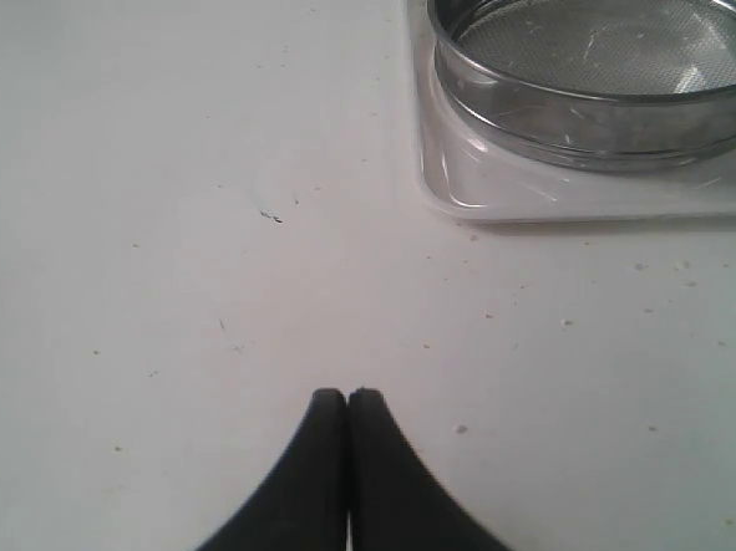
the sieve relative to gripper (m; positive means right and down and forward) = [0.200, -0.062, 0.297]
